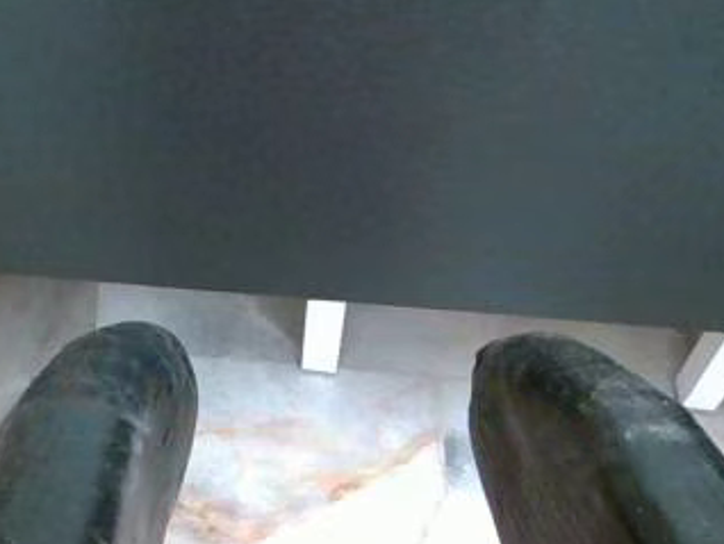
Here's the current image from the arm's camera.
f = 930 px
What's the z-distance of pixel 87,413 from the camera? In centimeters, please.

Around 6.9 cm

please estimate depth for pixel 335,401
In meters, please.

Around 0.947 m

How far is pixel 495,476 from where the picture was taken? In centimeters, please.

Around 9.5 cm

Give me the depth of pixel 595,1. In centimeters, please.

Around 54.7 cm

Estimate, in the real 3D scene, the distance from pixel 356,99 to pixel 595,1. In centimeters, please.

Around 15.3 cm

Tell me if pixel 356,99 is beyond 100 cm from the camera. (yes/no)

No

